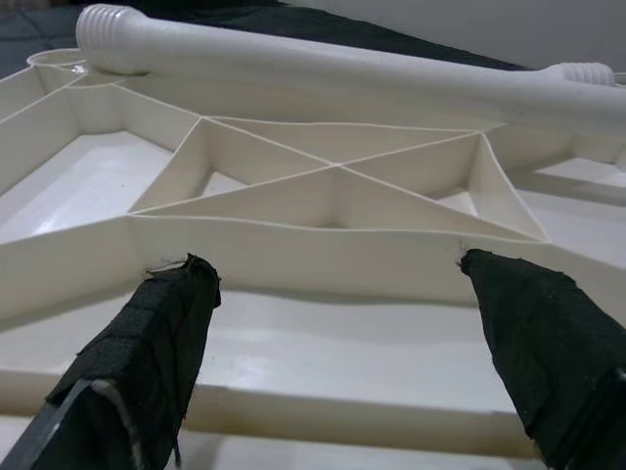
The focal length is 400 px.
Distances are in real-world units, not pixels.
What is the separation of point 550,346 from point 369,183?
13.3 cm

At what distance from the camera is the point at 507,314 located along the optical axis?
0.273ft

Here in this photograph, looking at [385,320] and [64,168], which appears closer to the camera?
[385,320]

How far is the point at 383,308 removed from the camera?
165 mm

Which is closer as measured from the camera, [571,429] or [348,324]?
[571,429]

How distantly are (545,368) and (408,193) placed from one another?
0.404 feet

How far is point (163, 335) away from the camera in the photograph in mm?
71

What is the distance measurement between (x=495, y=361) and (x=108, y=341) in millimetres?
76

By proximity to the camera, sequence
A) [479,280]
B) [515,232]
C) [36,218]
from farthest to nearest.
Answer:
[36,218]
[515,232]
[479,280]

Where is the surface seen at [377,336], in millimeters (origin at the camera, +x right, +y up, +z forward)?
(25, -40, 153)

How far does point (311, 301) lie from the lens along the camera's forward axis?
0.547 ft

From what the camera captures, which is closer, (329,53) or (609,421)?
(609,421)

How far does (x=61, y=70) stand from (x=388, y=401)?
327 millimetres

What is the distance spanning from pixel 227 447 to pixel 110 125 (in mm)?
248

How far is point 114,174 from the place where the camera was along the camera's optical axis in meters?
0.241

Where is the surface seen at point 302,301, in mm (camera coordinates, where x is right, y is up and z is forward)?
(-4, -29, 166)

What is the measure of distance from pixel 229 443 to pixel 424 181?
17.8 cm

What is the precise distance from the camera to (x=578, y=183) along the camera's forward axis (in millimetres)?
264

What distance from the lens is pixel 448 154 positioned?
236mm

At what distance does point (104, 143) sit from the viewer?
0.885 ft

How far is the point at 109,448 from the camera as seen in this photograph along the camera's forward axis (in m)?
0.060

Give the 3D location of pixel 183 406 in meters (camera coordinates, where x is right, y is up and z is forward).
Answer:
(-0.026, -0.035, 0.079)

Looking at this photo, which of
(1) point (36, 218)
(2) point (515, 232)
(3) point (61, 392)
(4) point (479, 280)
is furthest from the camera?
(1) point (36, 218)
